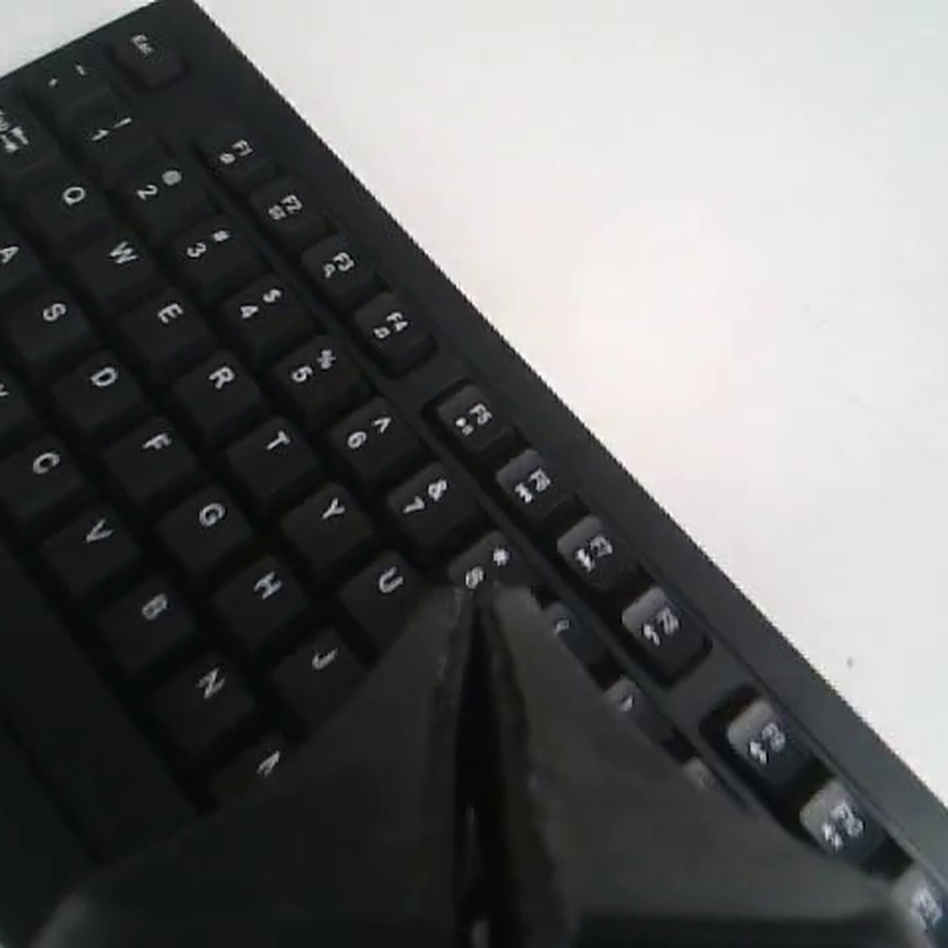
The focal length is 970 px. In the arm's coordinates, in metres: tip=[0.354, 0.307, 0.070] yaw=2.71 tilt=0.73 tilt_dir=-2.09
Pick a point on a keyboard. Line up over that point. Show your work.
Keyboard: pixel (174, 423)
Spot straight below the gripper: (435, 743)
Gap right in the image ~ -0.055 m
Gap up in the image ~ 0.062 m
Image right, in the arm's axes = (cos(yaw), sin(yaw)) = (cos(2.71), sin(2.71)) = (-0.908, 0.418)
Image up, in the arm's axes = (-sin(yaw), cos(yaw)) = (-0.418, -0.908)
Move = gap right * image right + gap up * image up = -0.055 * (-0.908, 0.418) + 0.062 * (-0.418, -0.908) = (0.024, -0.079) m
Target = tip + move = (0.354, 0.307) + (0.024, -0.079) = (0.378, 0.228) m
Length of the move = sqrt(0.024**2 + (-0.079)**2) = 0.083 m
Lined up before moving (within 0.02 m)? 0.083 >= 0.02, so no
